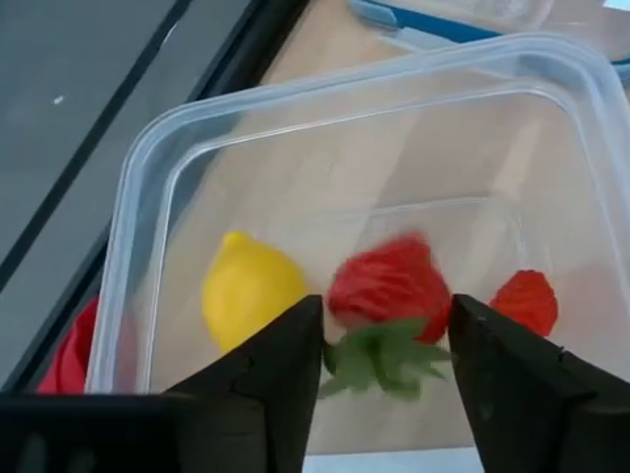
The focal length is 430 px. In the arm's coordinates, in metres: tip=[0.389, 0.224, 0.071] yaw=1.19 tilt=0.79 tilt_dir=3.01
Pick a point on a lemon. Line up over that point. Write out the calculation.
Lemon: pixel (248, 285)
Where the gripper would land: (393, 319)
Gap right in the picture ≈ -0.057 m
Gap up in the picture ≈ 0.021 m
Picture right, in the arm's axes = (cos(yaw), sin(yaw)) = (cos(1.19), sin(1.19)) = (0.372, 0.928)
Picture up, in the arm's axes = (-sin(yaw), cos(yaw)) = (-0.928, 0.372)
Move = gap right × picture right + gap up × picture up = -0.057 × (0.372, 0.928) + 0.021 × (-0.928, 0.372) = (-0.041, -0.045) m
Target = tip + move = (0.389, 0.224) + (-0.041, -0.045) = (0.348, 0.179) m
Distance to move = √((-0.041)² + (-0.045)²) = 0.061 m
Already lined up (within 0.02 m)? 0.061 ≥ 0.02, so no
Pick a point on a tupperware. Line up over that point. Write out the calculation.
Tupperware: pixel (609, 171)
Where the gripper would land: (393, 319)
Gap right in the picture ≈ 0.063 m
Gap up in the picture ≈ 0.037 m
Picture right, in the arm's axes = (cos(yaw), sin(yaw)) = (cos(1.19), sin(1.19)) = (0.372, 0.928)
Picture up, in the arm's axes = (-sin(yaw), cos(yaw)) = (-0.928, 0.372)
Move = gap right × picture right + gap up × picture up = 0.063 × (0.372, 0.928) + 0.037 × (-0.928, 0.372) = (-0.011, 0.072) m
Target = tip + move = (0.389, 0.224) + (-0.011, 0.072) = (0.378, 0.296) m
Distance to move = √((-0.011)² + 0.072²) = 0.073 m
Already lined up (within 0.02 m)? 0.073 ≥ 0.02, so no
